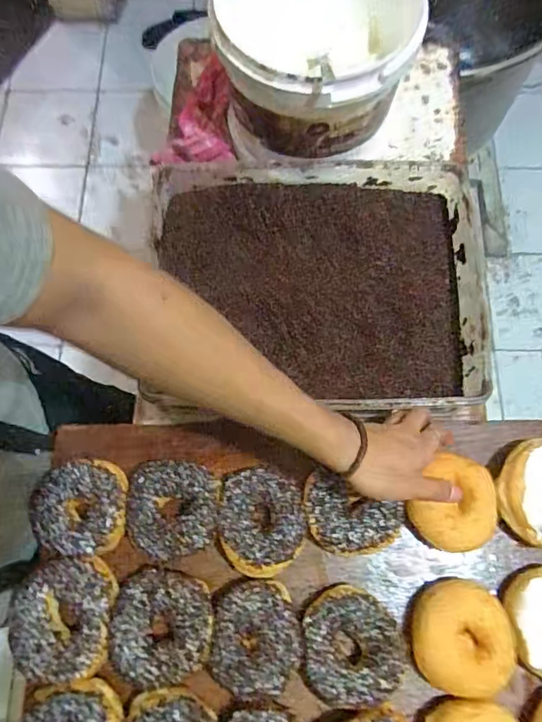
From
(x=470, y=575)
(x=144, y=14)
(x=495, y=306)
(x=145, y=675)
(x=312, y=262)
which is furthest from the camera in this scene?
(x=144, y=14)

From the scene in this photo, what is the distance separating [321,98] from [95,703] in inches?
23.81

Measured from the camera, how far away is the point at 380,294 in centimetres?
58.8

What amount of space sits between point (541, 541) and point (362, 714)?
0.762 feet

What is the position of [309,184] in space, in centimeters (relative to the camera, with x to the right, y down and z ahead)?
(4.6, -21.2, 61.7)

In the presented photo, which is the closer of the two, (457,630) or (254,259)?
(457,630)

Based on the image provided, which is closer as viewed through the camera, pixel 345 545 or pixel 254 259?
pixel 345 545

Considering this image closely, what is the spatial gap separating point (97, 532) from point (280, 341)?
27.4 cm

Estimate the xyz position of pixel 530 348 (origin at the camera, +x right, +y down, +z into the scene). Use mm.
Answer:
(758, -36, 1498)

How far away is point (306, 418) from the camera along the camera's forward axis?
395mm

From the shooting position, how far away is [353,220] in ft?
2.006

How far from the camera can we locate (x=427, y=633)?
18.77 inches

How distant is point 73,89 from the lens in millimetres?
1806

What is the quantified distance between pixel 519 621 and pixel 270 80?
22.45 inches

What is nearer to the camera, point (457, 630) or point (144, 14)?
point (457, 630)

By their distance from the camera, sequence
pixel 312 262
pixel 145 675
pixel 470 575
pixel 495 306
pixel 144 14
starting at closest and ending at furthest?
pixel 145 675
pixel 470 575
pixel 312 262
pixel 495 306
pixel 144 14

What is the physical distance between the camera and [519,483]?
508mm

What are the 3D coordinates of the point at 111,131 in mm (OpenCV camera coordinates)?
(-540, -777, 1738)

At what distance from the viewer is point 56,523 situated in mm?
504

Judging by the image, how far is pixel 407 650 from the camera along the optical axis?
48.7 centimetres

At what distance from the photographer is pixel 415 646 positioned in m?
0.480

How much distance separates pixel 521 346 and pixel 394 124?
1.035 meters

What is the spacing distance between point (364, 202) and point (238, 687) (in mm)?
529
